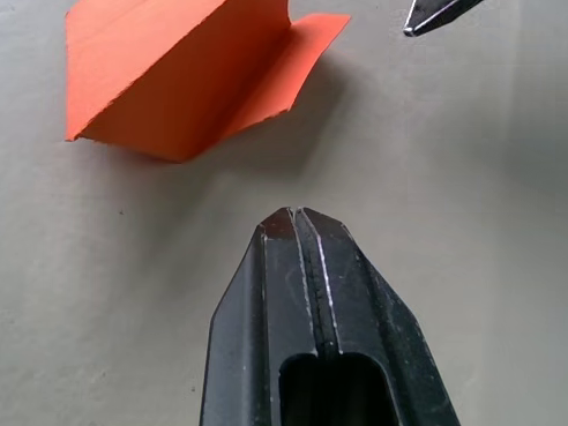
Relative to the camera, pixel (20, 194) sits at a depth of 0.137 m.
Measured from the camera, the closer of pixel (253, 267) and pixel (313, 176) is pixel (253, 267).
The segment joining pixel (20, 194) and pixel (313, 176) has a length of 0.103 m.
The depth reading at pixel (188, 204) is 0.153 m.
